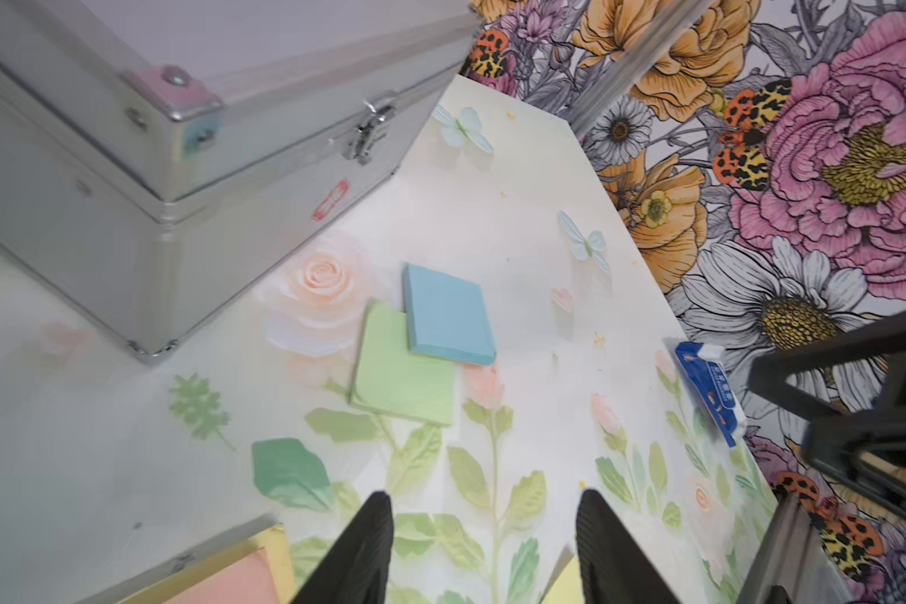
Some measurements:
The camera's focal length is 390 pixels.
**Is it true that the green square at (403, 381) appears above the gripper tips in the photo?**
Yes

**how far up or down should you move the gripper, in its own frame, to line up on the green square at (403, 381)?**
9.3 cm down

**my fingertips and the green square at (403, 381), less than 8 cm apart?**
No

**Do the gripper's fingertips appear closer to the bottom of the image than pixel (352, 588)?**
No

